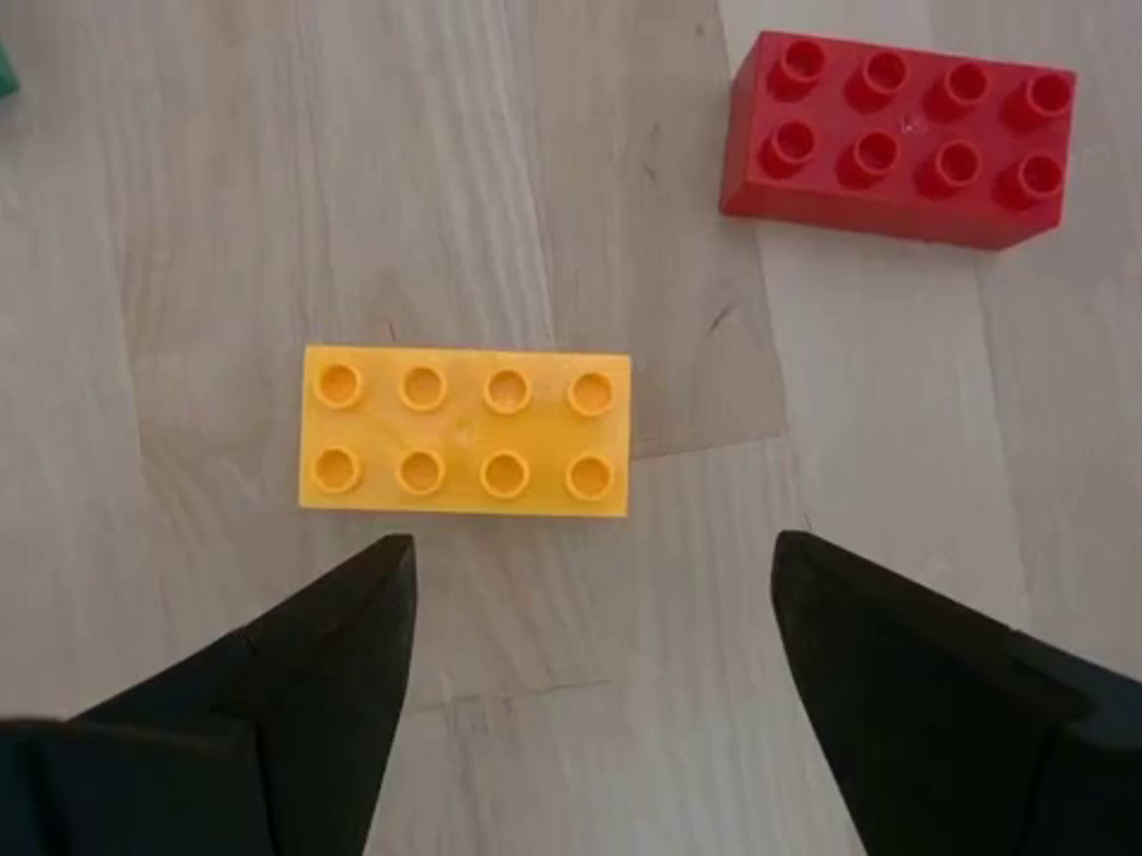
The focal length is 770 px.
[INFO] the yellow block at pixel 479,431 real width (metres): 0.030
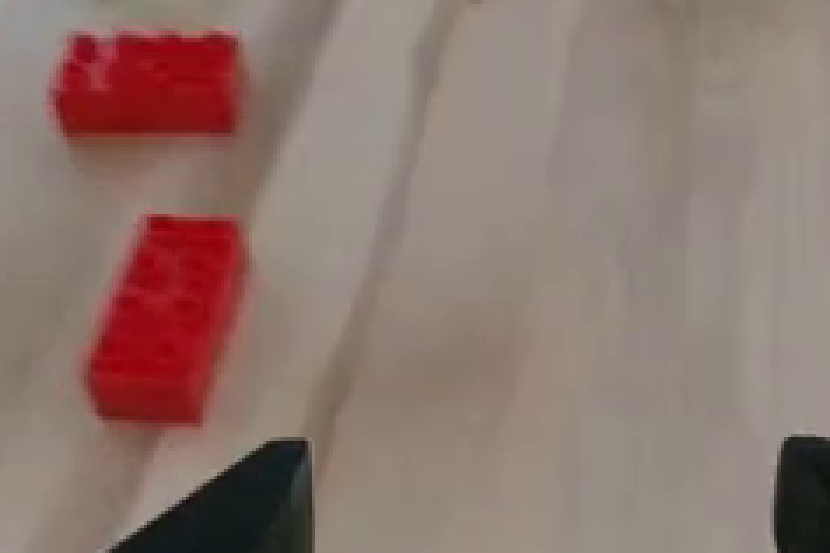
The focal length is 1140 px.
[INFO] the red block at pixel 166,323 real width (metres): 0.035
